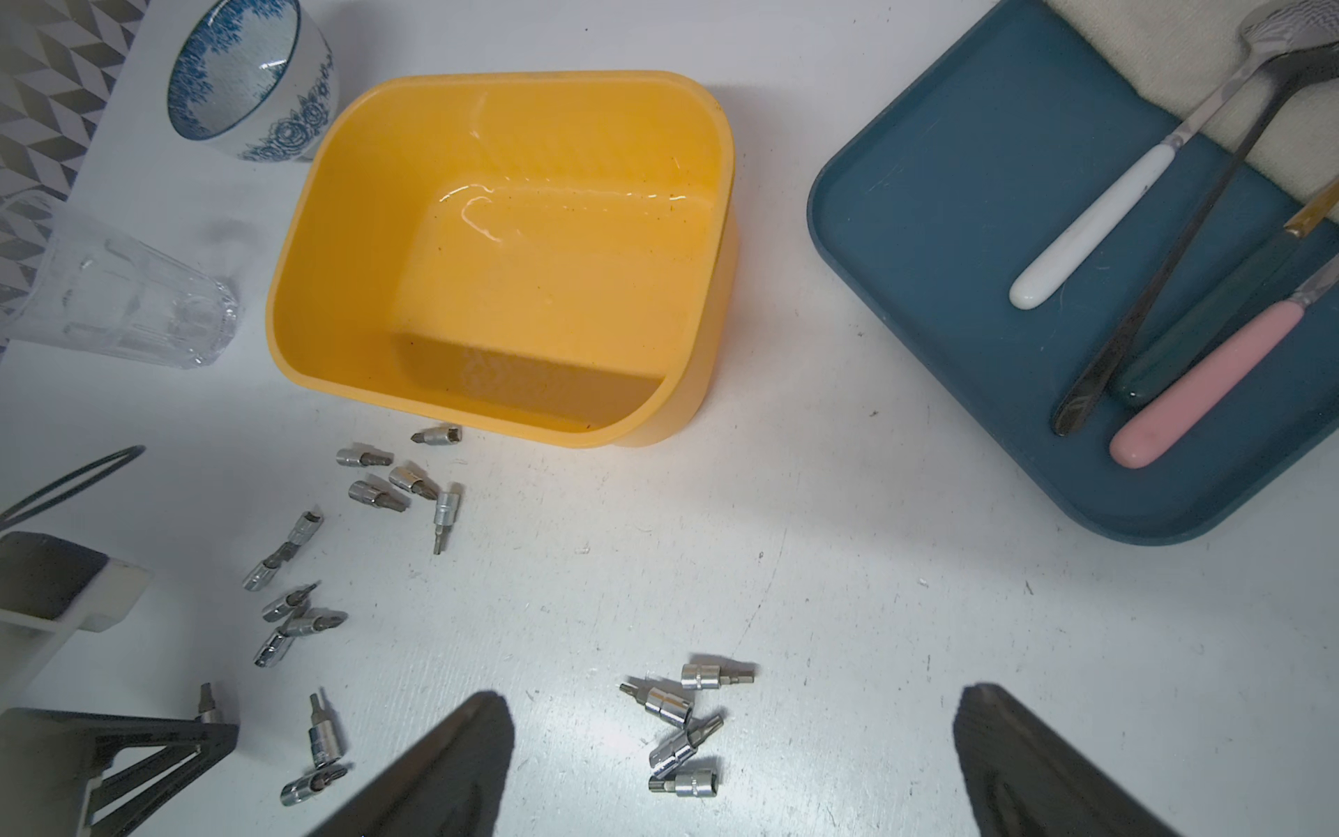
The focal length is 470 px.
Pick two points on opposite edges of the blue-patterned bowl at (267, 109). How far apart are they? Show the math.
Real size ≈ 12.2 cm
Opposite edges: (169, 80), (337, 80)
Apparent size = 337 - 169 = 168 px
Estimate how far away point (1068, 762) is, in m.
0.067
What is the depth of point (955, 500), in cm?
21.3
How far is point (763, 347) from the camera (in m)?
0.247
